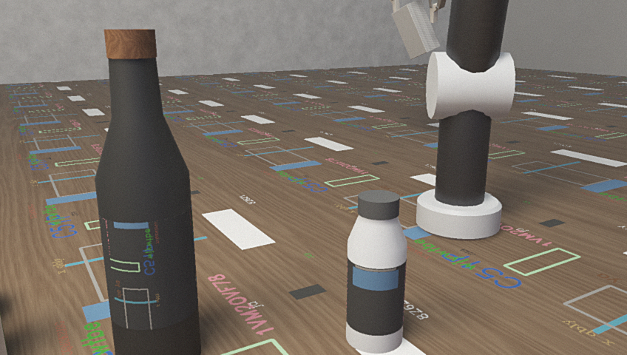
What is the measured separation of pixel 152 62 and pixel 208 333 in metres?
0.215

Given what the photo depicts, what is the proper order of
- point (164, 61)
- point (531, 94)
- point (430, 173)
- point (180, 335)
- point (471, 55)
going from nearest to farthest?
point (180, 335) → point (471, 55) → point (430, 173) → point (531, 94) → point (164, 61)

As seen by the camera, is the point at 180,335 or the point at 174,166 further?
the point at 180,335

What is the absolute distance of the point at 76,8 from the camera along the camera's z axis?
7.544 feet

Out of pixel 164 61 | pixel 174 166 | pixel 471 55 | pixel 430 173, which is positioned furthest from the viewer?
pixel 164 61

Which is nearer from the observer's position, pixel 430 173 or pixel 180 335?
pixel 180 335

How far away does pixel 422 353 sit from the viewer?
395mm

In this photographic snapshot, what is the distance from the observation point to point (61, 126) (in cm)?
128.3

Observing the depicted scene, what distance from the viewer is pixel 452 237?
0.600 meters

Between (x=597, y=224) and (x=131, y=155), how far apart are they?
0.564m

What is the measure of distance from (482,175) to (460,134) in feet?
0.186

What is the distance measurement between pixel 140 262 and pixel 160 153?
0.071 m

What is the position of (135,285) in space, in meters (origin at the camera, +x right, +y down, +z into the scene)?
(-0.114, 0.070, 0.344)

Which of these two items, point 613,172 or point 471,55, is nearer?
point 471,55

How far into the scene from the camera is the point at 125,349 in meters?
0.361

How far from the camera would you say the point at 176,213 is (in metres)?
0.345

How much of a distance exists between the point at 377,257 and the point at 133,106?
0.623ft

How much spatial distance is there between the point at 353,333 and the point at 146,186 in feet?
0.613

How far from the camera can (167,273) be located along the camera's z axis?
348mm

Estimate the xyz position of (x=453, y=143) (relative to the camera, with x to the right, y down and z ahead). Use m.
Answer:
(0.156, -0.038, 0.594)

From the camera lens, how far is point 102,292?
0.486 m

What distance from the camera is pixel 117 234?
336 mm

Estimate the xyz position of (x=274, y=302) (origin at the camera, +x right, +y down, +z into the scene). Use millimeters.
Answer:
(-34, 109, 469)
